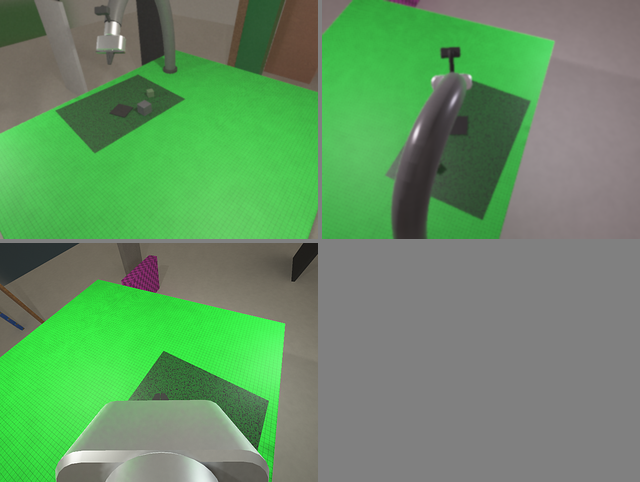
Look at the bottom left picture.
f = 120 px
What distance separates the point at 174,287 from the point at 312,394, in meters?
2.238 m
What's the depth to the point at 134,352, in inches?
20.2 in
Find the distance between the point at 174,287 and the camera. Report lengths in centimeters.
215.9 cm
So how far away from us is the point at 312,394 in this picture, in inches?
45.3 in
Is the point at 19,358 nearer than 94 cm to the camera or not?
yes
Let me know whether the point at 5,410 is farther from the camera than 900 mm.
no
